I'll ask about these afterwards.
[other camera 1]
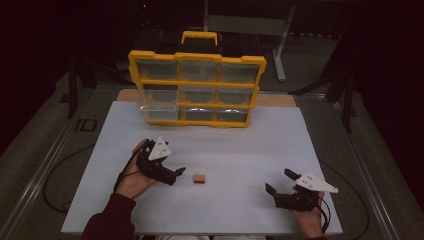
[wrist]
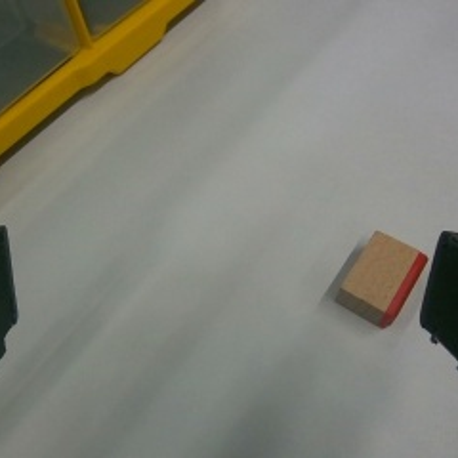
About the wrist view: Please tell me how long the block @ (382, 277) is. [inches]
The length of the block @ (382, 277) is about 1.5 inches.
